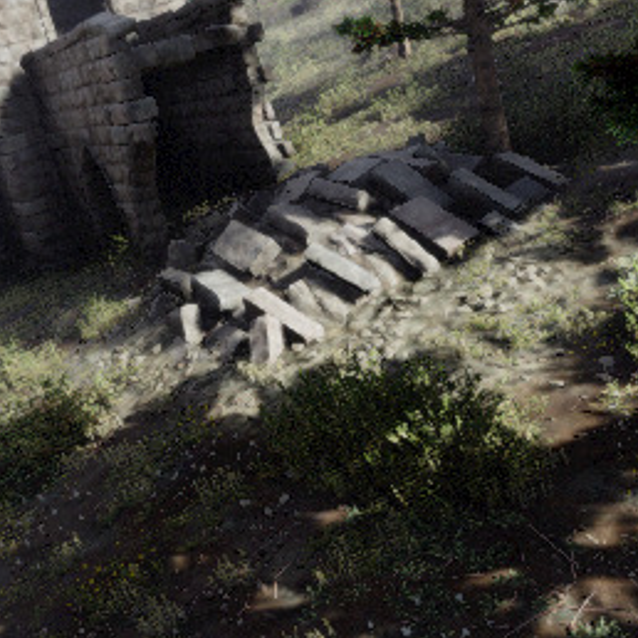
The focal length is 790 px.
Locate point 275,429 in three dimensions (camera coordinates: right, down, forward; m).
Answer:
(-0.54, 1.17, 8.89)

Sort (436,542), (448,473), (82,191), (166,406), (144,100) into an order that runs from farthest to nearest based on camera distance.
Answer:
1. (82,191)
2. (144,100)
3. (166,406)
4. (448,473)
5. (436,542)

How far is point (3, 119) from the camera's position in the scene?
58.5ft

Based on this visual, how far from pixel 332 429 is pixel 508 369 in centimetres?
202

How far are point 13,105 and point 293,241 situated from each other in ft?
32.3

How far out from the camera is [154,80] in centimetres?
1974

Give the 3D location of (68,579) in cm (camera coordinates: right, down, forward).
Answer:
(-250, 254, 769)

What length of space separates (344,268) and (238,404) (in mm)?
2539

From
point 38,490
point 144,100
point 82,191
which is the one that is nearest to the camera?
point 38,490

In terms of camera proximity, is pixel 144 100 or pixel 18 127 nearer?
pixel 144 100

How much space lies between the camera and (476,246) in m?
11.0

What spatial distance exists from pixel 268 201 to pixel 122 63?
362 cm

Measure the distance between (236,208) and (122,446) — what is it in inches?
202

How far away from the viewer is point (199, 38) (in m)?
15.3

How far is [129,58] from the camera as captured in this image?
13713mm

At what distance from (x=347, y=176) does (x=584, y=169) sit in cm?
343

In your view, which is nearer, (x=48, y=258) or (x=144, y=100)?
(x=144, y=100)

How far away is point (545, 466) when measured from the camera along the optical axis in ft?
23.0

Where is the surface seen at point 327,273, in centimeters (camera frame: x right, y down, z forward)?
(4, -67, 1124)

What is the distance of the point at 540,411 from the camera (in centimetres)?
746

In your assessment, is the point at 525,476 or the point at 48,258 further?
the point at 48,258

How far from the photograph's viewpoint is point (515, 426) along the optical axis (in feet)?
25.6

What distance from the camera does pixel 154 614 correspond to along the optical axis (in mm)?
6907
